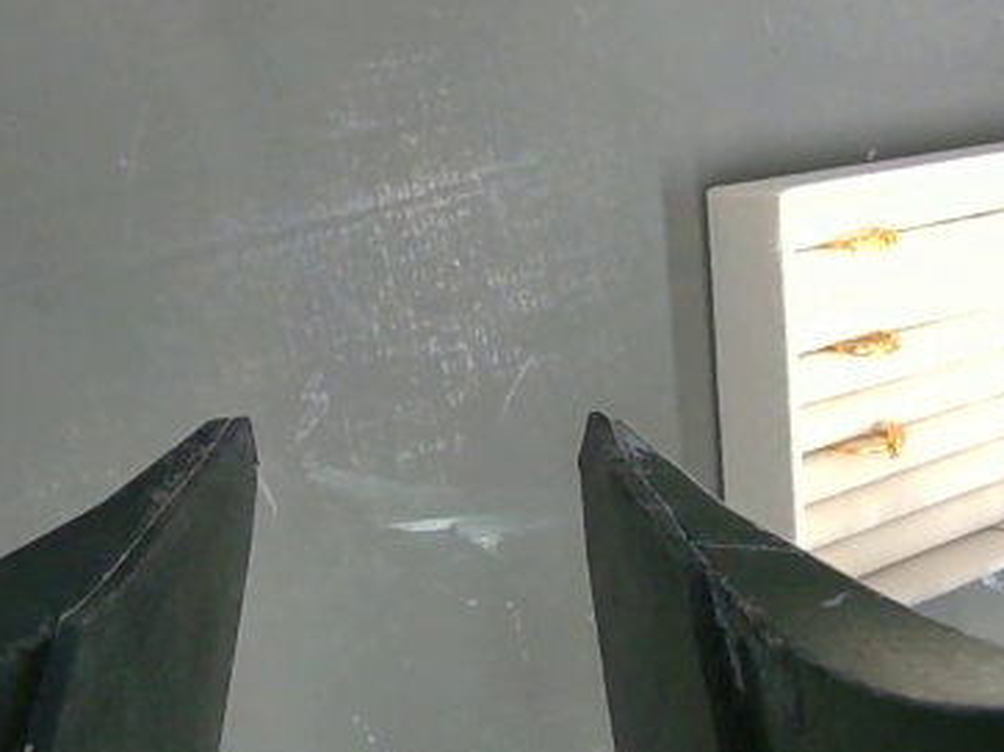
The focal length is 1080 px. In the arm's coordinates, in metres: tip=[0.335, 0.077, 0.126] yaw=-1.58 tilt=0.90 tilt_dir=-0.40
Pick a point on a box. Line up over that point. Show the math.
Box: pixel (980, 349)
Where the gripper would land: (211, 364)
Offset right in the picture ≈ 0.253 m
Offset up in the picture ≈ -0.007 m
Picture right, in the arm's axes = (cos(yaw), sin(yaw)) = (cos(-1.58), sin(-1.58)) = (-0.009, -1.000)
Picture up, in the arm's axes = (-sin(yaw), cos(yaw)) = (1.000, -0.009)
Move = offset right · picture right + offset up · picture up = 0.253 · (-0.009, -1.000) + (-0.007) · (1.000, -0.009) = (-0.009, -0.253) m
Goal = tip + move = (0.335, 0.077) + (-0.009, -0.253) = (0.326, -0.176) m
Length of the move = √((-0.009)² + (-0.253)²) = 0.253 m
Lined up before the move (within 0.02 m)? 0.253 ≥ 0.02, so no
